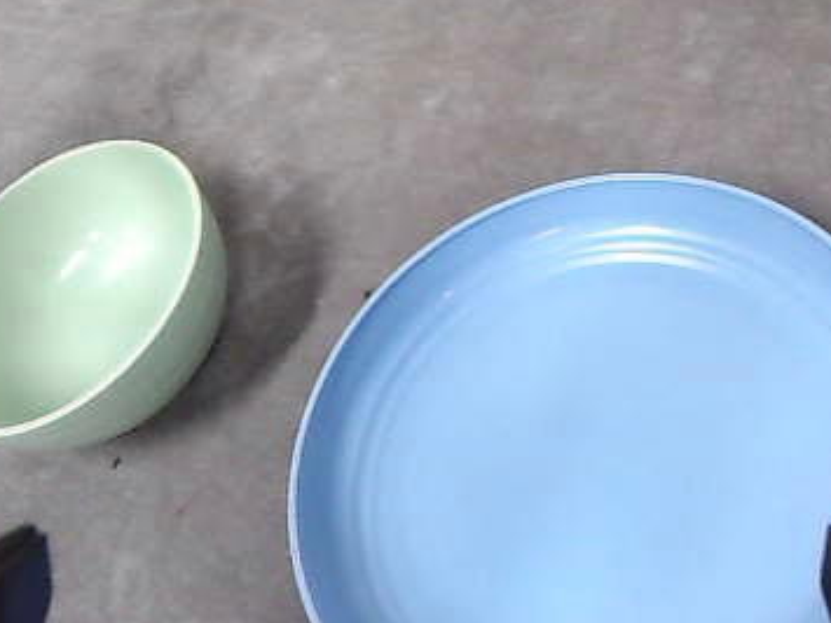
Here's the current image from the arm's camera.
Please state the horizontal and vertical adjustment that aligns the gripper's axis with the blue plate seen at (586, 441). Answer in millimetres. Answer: Right 49 mm, down 95 mm
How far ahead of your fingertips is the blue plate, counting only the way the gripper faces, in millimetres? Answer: Approx. 201 mm
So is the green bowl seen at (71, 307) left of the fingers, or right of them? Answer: Left
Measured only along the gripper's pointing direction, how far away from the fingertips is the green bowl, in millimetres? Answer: Approx. 339 mm
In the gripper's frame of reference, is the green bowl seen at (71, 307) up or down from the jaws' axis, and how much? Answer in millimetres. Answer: Down 102 mm
